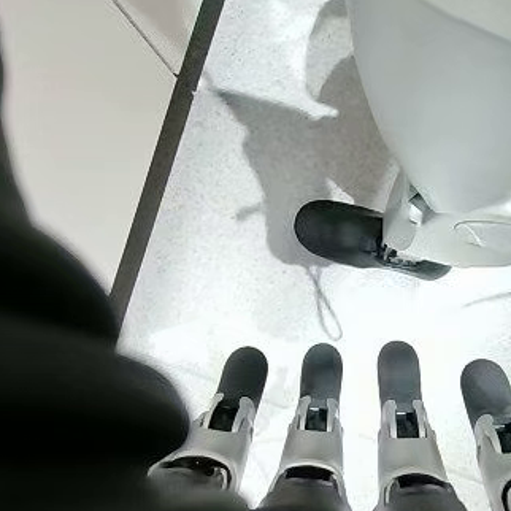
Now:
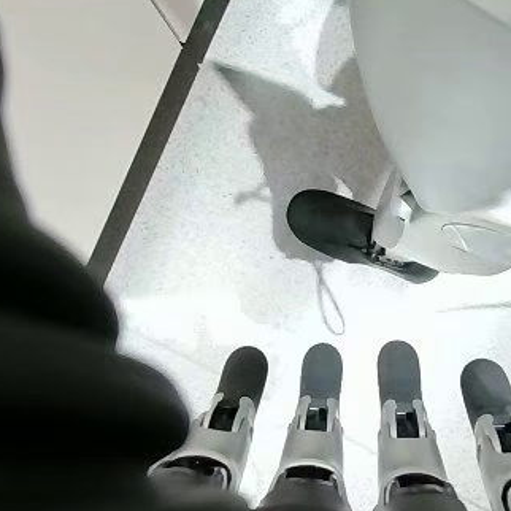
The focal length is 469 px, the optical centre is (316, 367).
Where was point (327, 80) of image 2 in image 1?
[319, 91]
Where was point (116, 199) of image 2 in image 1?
[129, 234]
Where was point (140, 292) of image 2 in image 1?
[159, 322]
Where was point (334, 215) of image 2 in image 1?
[340, 222]
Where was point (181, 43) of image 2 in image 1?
[175, 75]
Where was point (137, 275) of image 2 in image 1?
[156, 305]
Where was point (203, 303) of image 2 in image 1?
[222, 324]
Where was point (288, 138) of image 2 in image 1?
[287, 154]
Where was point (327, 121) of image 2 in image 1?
[324, 132]
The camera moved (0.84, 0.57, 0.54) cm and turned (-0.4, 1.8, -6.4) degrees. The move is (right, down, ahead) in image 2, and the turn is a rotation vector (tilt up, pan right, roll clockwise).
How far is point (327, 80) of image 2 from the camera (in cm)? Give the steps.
Match in image 1: (319, 91)
Lens distortion: small
Corrected for the turn = (319, 91) rotated by (0.4, -1.8, 6.4) degrees = (335, 88)
Shift in x = 335 - 327 = 8 px, too small to triangulate
Depth by eye ≈ 48.1 cm
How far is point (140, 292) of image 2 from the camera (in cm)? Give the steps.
Match in image 1: (159, 322)
Lens distortion: small
Corrected for the turn = (159, 322) rotated by (0.4, -1.8, 6.4) degrees = (149, 300)
Shift in x = 149 - 140 = 9 px, too small to triangulate
Depth by eye ≈ 50.5 cm
